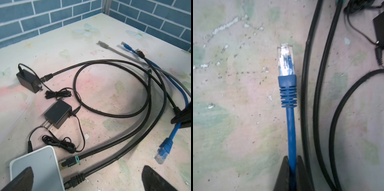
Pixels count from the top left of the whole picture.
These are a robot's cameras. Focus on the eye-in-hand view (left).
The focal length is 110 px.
- remaining stroke from the fingertips to the switch at pixel (42, 161): 65 mm
- the switch at pixel (42, 161) offset from gripper (L/R): Left 71 mm
